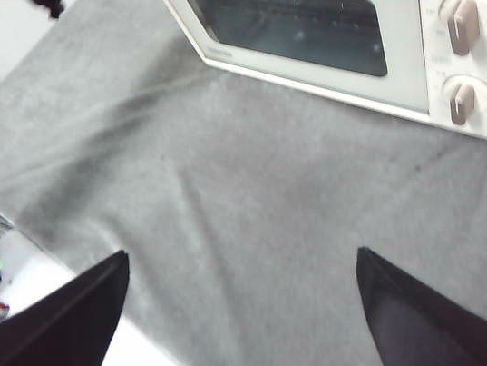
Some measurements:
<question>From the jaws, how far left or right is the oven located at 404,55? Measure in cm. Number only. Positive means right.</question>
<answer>12.6</answer>
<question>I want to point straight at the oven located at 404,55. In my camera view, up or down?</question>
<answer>up</answer>
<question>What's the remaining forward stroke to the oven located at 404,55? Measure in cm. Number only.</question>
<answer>22.4</answer>
